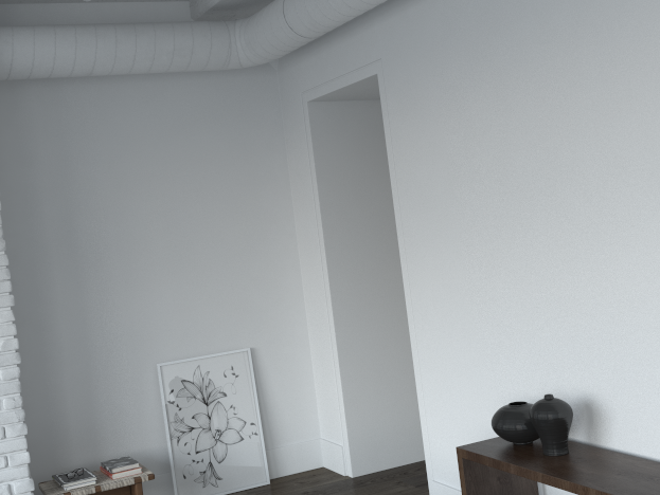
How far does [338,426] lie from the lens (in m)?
6.22

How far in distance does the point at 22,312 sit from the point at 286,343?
176cm

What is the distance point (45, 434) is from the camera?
5.68 m

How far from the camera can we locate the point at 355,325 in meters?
6.18

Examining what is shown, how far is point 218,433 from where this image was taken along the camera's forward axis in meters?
6.09

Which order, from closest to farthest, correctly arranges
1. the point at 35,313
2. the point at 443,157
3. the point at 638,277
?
the point at 638,277, the point at 443,157, the point at 35,313

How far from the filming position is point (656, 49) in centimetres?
342

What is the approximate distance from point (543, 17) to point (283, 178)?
2.81 m

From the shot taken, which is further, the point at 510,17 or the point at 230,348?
the point at 230,348

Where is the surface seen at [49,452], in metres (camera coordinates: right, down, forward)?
(-1.70, 1.24, 5.69)

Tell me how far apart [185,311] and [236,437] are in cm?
88

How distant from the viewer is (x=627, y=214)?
3.66 meters

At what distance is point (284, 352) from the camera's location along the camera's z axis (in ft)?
20.9

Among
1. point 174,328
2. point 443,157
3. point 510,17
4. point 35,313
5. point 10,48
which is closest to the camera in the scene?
point 510,17

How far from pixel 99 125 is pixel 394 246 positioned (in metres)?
2.10

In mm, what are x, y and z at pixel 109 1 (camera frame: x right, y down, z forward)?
(-1413, -1579, 5888)

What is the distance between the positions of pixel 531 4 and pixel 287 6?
62.7 inches

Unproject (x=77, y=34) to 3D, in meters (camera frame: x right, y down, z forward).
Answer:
(-1.47, -1.24, 5.35)

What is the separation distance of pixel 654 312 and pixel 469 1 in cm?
168

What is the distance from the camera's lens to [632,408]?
377 centimetres

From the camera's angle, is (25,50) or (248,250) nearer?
(25,50)

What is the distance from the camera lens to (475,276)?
182 inches
